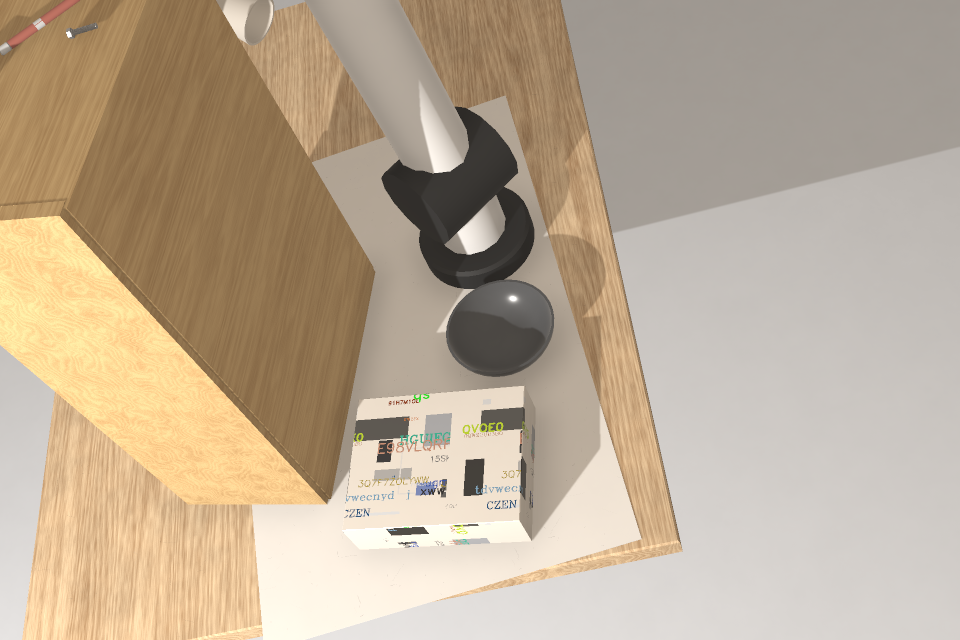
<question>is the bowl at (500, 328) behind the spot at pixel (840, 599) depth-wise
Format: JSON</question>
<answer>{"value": false}</answer>
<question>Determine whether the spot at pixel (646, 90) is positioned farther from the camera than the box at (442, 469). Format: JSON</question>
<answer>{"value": true}</answer>
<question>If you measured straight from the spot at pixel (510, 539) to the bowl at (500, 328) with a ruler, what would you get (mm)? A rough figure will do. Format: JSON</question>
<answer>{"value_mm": 265}</answer>
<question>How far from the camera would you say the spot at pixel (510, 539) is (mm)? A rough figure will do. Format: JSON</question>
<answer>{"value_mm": 1165}</answer>
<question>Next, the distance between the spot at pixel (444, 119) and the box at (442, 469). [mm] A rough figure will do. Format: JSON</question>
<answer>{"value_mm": 372}</answer>
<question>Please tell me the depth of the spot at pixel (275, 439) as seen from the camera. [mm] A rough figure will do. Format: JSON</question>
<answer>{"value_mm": 1137}</answer>
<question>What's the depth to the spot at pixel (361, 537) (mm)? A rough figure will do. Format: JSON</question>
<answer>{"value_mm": 1182}</answer>
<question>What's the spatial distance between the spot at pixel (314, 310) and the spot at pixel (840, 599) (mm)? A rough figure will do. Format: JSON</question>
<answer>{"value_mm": 979}</answer>
